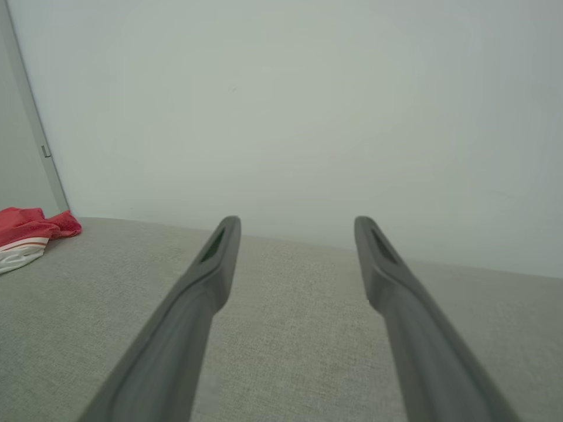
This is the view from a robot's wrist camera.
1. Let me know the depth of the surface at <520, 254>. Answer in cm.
54.0cm
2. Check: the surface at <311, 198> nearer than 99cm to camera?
yes
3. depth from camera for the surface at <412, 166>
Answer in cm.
55.5cm
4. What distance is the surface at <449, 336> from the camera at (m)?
0.063m
